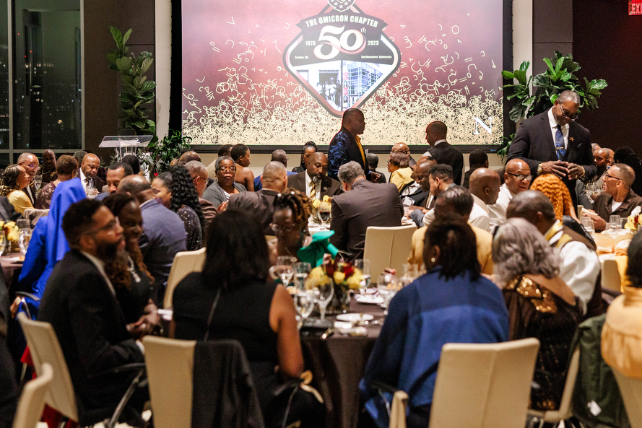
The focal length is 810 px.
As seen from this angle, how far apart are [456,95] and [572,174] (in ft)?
18.7

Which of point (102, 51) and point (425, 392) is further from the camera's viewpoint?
point (102, 51)

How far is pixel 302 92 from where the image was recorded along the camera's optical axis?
39.5 feet

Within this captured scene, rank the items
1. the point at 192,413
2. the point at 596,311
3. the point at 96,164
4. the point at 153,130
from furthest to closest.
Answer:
the point at 153,130
the point at 96,164
the point at 596,311
the point at 192,413

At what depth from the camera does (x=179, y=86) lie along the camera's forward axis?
12.2 meters

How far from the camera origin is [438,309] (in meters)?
3.01

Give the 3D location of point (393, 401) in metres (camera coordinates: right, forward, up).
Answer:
(0.26, 2.91, -0.67)

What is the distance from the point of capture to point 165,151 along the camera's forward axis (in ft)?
38.3

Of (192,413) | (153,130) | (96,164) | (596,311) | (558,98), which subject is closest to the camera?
(192,413)

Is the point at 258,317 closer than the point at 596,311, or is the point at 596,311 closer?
the point at 258,317

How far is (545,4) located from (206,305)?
33.3 ft

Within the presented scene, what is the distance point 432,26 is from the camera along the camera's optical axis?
11857mm

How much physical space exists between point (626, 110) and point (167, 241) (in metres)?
10.9

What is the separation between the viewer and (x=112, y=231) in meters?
3.41

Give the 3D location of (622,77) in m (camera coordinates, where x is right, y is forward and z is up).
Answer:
(5.12, 13.54, 2.32)

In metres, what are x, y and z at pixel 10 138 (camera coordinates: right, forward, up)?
(-5.31, 13.85, 1.29)

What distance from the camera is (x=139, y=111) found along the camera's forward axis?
1159 centimetres

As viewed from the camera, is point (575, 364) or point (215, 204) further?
point (215, 204)

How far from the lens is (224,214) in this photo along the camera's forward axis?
10.1ft

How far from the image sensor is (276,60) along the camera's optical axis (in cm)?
1198

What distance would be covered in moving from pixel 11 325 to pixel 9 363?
2.59 m

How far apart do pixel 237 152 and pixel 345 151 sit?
5.95 ft

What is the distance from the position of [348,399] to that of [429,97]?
9.09 meters
